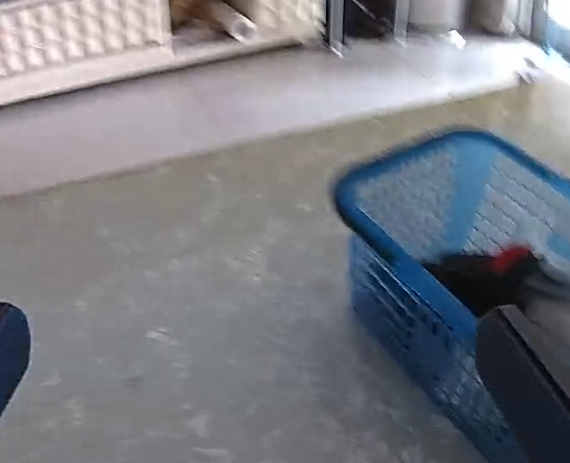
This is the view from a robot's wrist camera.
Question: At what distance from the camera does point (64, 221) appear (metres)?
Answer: 0.547

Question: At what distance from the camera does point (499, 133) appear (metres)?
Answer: 0.667

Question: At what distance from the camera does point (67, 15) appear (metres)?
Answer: 1.478

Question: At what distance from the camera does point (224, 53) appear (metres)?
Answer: 1.802

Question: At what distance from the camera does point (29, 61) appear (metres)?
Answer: 1.508

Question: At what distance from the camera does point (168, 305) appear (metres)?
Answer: 0.466

